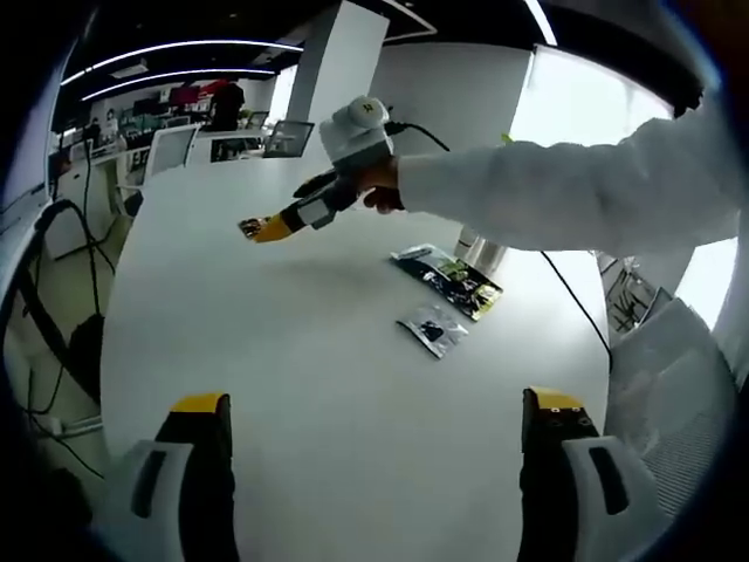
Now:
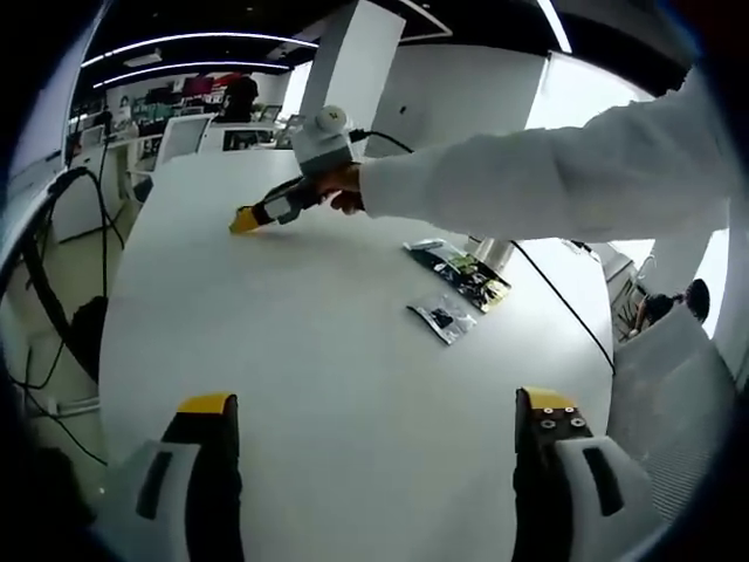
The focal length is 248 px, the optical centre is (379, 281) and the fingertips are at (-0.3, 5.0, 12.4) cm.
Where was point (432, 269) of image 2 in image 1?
[421, 279]
